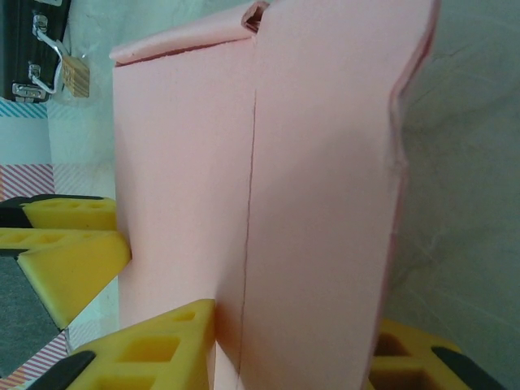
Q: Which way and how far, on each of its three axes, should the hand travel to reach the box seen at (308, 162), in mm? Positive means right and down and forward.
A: 8, -52, -13
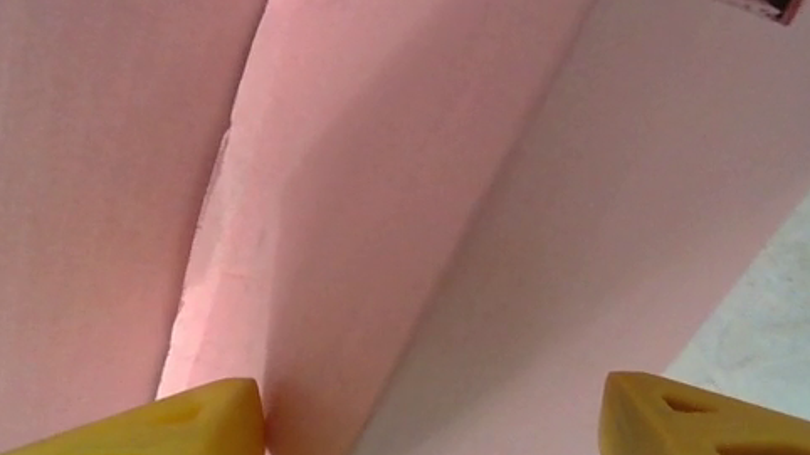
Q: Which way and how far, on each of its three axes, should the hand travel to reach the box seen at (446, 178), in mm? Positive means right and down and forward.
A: 1, -41, -8
